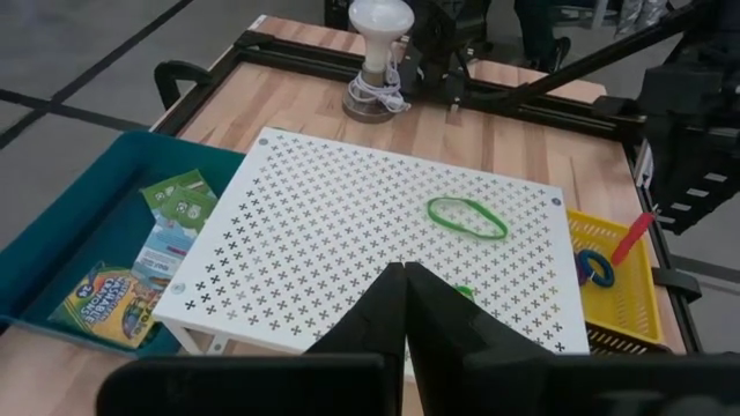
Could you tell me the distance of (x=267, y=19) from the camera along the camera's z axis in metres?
0.84

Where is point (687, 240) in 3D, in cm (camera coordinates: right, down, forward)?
(140.4, 13.0, 164.8)

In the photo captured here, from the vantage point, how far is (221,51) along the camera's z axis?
7.607ft

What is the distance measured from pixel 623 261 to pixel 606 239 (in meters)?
0.03

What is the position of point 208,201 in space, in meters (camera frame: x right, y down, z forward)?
(-0.189, -0.012, 0.431)

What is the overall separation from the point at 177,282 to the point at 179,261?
130 millimetres

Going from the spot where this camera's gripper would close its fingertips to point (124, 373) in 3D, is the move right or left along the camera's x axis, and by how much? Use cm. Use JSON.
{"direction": "left", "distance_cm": 3.3}

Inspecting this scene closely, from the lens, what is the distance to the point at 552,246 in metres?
0.34

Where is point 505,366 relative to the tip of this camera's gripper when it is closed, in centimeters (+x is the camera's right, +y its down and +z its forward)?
(0.6, 0.0, -6.4)

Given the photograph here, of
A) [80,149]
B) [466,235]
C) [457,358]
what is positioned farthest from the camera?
[80,149]

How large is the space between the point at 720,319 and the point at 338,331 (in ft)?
6.34

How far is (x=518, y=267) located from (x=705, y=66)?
23.9cm

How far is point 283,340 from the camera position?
0.27 m

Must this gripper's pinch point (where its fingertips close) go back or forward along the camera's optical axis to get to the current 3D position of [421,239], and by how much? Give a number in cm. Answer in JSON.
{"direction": "forward", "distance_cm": 22.1}

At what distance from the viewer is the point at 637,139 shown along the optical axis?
0.64 m

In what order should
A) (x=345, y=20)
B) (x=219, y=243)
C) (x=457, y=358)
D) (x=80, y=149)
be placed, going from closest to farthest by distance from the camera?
(x=457, y=358) → (x=219, y=243) → (x=80, y=149) → (x=345, y=20)

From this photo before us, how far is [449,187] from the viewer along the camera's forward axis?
1.217 ft

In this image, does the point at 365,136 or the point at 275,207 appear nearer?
the point at 275,207

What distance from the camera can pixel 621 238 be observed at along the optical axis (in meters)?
0.48

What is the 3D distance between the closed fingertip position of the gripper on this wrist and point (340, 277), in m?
0.20

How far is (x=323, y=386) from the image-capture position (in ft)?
0.12

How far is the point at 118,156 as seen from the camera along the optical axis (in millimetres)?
473

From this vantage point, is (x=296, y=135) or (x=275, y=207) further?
(x=296, y=135)

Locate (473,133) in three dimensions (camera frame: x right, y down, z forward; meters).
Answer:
(0.175, -0.136, 0.649)

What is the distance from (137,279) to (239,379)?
0.42 m

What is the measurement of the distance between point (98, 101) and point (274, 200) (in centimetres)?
214.3

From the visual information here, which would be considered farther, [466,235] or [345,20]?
[345,20]
